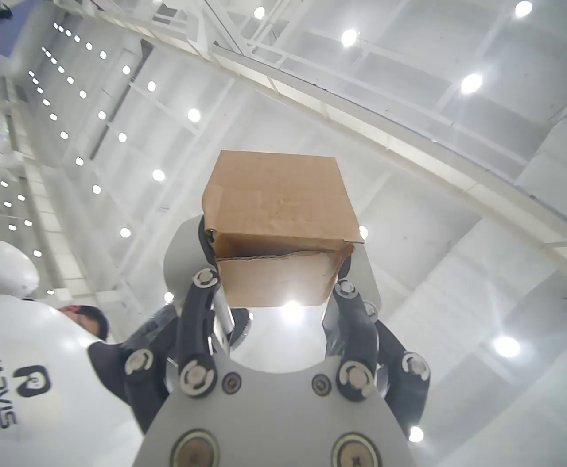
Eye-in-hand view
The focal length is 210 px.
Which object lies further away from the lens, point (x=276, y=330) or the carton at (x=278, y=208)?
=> point (x=276, y=330)
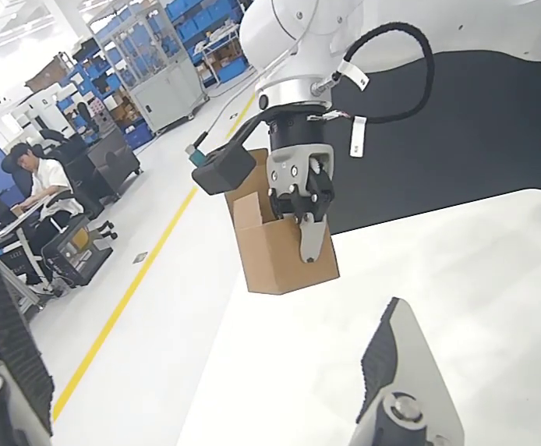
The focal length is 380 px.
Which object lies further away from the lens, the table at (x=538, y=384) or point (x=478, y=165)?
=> point (x=478, y=165)
